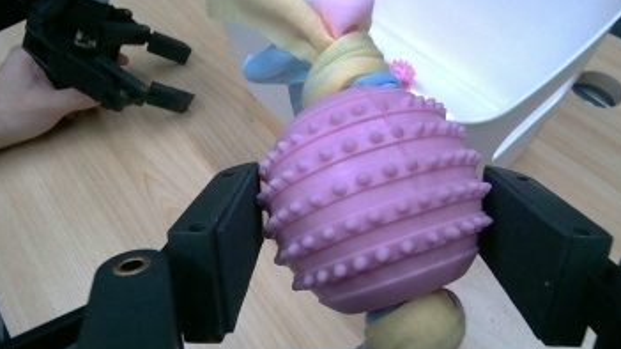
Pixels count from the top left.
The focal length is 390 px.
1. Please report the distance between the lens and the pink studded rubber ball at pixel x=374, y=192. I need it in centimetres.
Roughly 7.8 cm.
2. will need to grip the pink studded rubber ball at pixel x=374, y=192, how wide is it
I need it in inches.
2.0 in, roughly.
